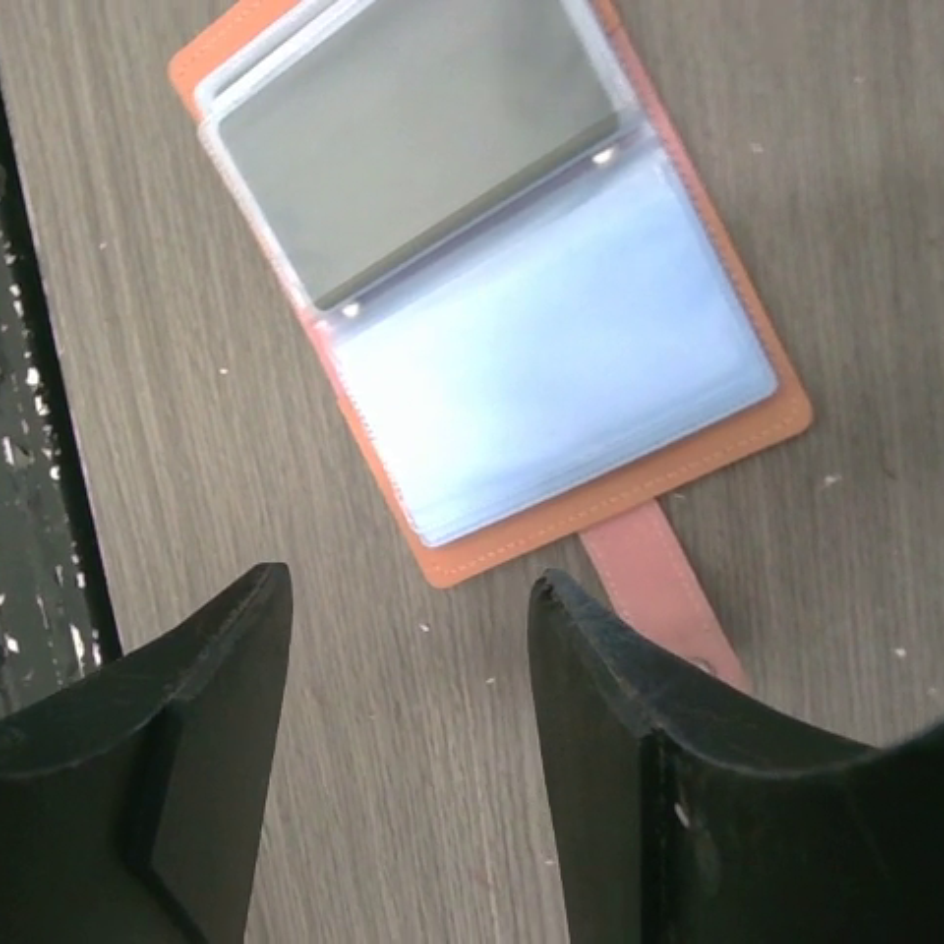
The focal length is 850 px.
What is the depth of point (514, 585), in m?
0.228
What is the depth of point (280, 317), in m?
0.236
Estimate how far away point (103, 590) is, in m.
0.278
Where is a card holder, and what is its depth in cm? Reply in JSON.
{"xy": [445, 148], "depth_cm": 19.7}
